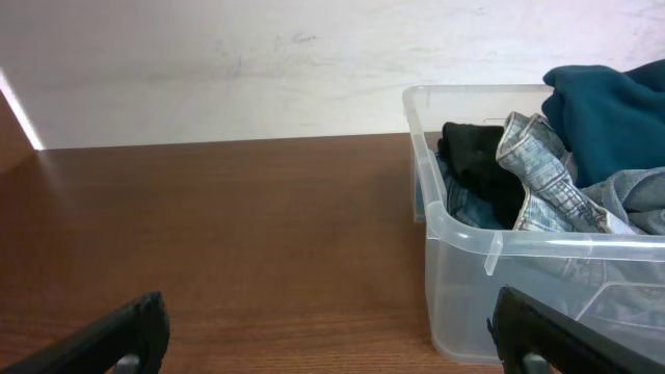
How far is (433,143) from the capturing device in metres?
0.419

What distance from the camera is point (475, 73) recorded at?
0.578 meters

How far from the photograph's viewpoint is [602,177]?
0.877 feet

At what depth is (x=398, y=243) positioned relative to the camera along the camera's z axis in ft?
1.203

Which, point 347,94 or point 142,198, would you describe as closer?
point 142,198

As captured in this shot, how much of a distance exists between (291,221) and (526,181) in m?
0.254

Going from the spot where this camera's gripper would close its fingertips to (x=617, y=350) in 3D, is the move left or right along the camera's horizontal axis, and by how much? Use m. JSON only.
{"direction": "right", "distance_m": 0.053}

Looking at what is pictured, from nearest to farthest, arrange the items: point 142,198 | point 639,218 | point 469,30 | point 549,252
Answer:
point 549,252, point 639,218, point 142,198, point 469,30

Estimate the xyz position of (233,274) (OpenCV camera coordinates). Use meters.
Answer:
(-0.102, 0.087, 0.339)

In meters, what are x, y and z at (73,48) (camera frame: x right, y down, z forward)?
(-0.413, -0.221, 0.528)

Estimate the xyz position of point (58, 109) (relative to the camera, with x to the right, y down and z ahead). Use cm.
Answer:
(-47.6, -13.6, 57.6)

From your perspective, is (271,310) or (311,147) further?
(311,147)

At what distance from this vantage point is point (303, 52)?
54.6 centimetres

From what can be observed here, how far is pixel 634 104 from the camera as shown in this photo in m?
0.285

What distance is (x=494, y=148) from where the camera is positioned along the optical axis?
328 millimetres

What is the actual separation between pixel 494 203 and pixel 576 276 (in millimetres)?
124

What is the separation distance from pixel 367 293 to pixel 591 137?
0.234 meters

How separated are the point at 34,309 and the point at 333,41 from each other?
503 mm

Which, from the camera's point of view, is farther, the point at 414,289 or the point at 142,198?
the point at 142,198

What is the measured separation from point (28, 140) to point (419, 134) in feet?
2.259

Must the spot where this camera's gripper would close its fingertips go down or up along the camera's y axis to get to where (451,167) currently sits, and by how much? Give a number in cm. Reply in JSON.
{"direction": "up", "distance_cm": 5.5}

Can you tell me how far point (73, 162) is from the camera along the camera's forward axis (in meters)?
0.578

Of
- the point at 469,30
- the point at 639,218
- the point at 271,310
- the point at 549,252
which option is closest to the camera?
the point at 549,252

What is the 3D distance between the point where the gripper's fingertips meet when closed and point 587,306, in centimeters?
19.2

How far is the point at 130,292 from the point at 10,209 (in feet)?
0.975

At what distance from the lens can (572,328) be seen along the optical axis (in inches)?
2.69

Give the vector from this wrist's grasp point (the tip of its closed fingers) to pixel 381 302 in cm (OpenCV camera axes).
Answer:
(4.3, 6.9, 20.7)
